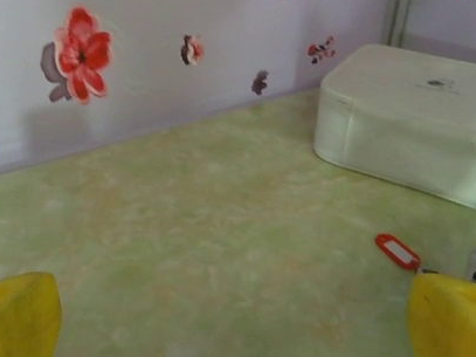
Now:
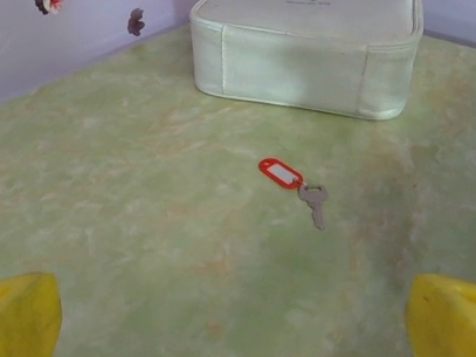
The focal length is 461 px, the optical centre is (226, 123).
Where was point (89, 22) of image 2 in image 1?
[221, 77]
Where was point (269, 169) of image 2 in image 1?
[386, 244]
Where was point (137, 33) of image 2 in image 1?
[259, 92]
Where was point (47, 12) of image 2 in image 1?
[188, 63]
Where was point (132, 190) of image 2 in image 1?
[252, 239]
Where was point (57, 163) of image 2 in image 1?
[185, 201]
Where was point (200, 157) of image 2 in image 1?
[317, 220]
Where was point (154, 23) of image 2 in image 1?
[276, 86]
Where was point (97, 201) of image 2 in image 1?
[220, 244]
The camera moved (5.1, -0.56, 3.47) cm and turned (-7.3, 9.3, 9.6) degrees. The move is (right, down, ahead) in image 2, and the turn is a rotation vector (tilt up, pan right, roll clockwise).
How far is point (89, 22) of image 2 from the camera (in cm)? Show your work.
Match in image 1: (221, 77)
Lens distortion: small
Without the rotation = (221, 77) rotated by (7.3, -9.3, -9.6) degrees = (132, 23)
Disparity in x = 132 - 89 = 43 px
Pixels from centre = 132 - 226 = -94 px
Depth = (focal length · move right - pixels from centre · move ahead) / disparity = (461 · 5.1 - (-94) · 3.47) / 43 = (2351.1 - (-326.18)) / 43 = 2677.28 / 43 = 62.3 cm
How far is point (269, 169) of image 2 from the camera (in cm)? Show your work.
Match in image 1: (386, 244)
Lens distortion: small
Without the rotation = (386, 244) rotated by (7.3, -9.3, -9.6) degrees = (316, 159)
Disparity in x = 316 - 269 = 47 px
Pixels from centre = 316 - 226 = 90 px
Depth = (focal length · move right - pixels from centre · move ahead) / disparity = (461 · 5.1 - 90 · 3.47) / 47 = (2351.1 - 312.3) / 47 = 2038.8 / 47 = 43.4 cm
